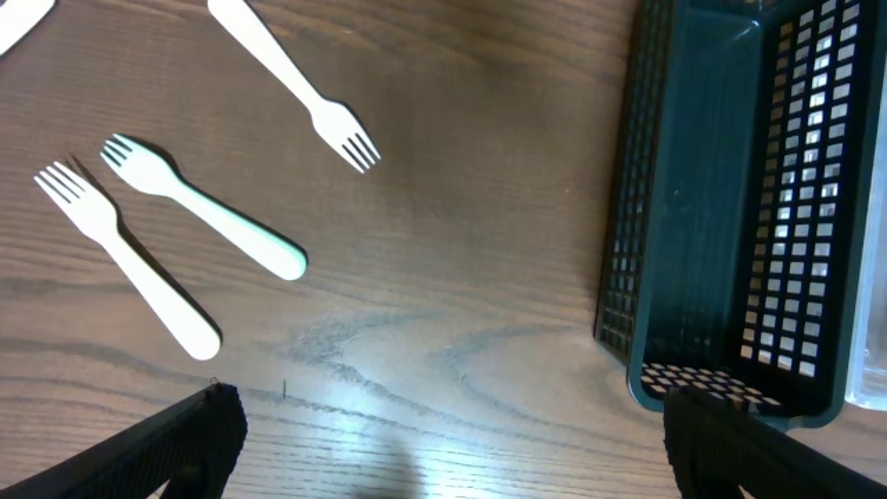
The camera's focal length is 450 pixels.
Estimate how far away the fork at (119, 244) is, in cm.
30.2
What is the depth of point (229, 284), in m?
0.311
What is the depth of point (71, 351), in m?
0.303
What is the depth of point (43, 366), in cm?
30.1
